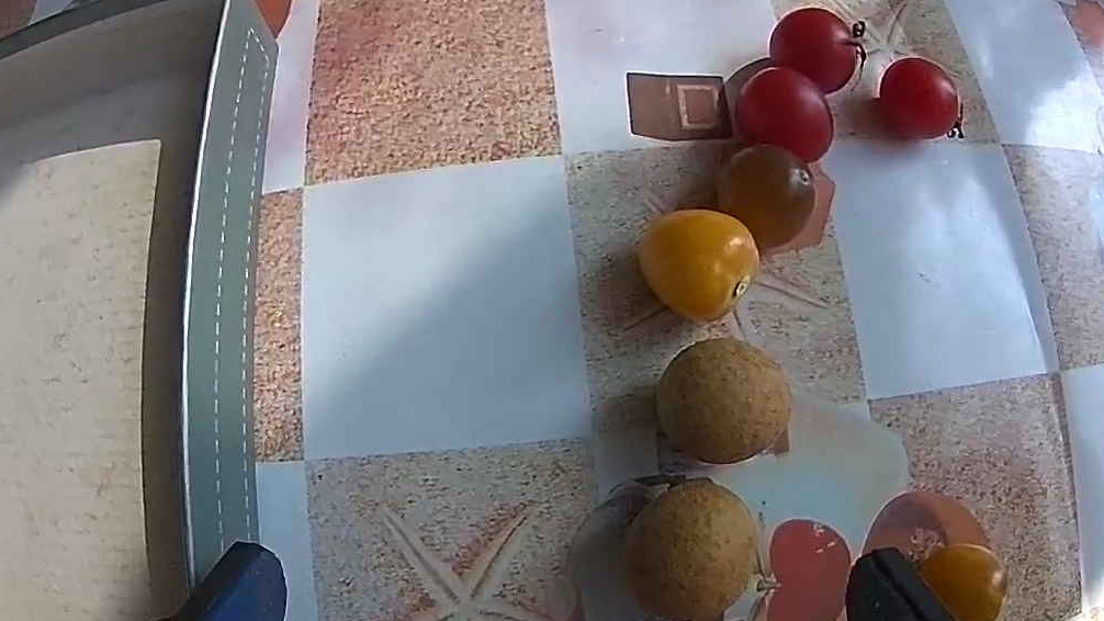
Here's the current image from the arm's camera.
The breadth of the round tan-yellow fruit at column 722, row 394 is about 2.5 cm.
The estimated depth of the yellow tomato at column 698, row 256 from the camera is 13.1 cm.
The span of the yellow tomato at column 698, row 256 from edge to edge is 2.3 cm.
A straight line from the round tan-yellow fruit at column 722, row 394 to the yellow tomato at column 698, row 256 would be 2.8 cm long.
